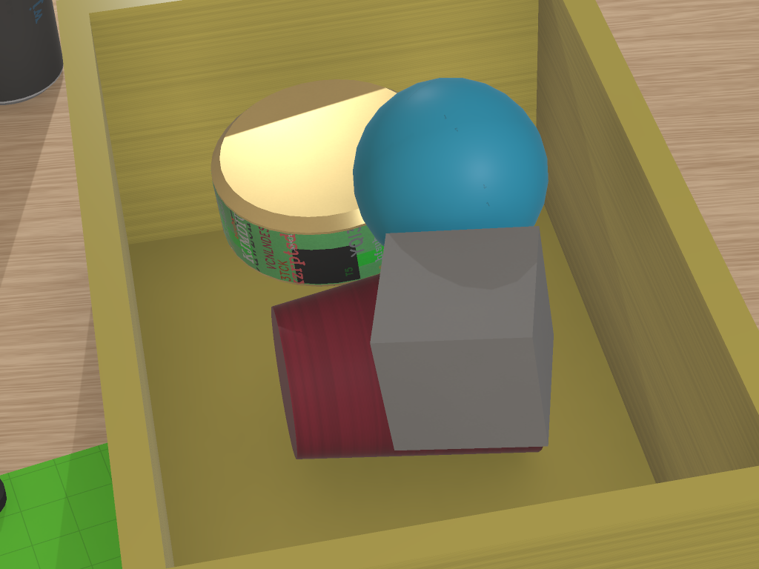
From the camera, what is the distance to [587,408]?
2.377 feet

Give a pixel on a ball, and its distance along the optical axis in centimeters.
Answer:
(449,161), 62.0 centimeters

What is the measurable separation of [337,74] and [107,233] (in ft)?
0.56

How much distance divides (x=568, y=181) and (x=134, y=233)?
184 millimetres

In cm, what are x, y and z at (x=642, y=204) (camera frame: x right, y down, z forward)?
(9.0, -2.7, 65.2)

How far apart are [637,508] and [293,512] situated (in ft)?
0.62

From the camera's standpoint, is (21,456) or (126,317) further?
(21,456)

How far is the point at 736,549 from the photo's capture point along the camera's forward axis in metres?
0.55

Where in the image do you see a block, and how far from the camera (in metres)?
[464, 338], 0.583 metres

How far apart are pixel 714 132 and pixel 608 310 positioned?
161 millimetres

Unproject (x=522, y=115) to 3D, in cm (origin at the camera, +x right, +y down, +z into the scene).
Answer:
(4.8, -5.7, 64.1)

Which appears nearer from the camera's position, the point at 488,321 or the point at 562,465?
the point at 488,321

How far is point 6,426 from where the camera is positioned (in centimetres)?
73.6

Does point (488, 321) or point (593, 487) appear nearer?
point (488, 321)

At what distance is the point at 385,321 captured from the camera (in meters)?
0.59

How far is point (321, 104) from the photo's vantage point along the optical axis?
72.0 cm

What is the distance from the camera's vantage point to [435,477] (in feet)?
2.30

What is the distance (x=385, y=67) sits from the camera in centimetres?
77.0

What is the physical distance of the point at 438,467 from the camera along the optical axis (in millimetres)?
705
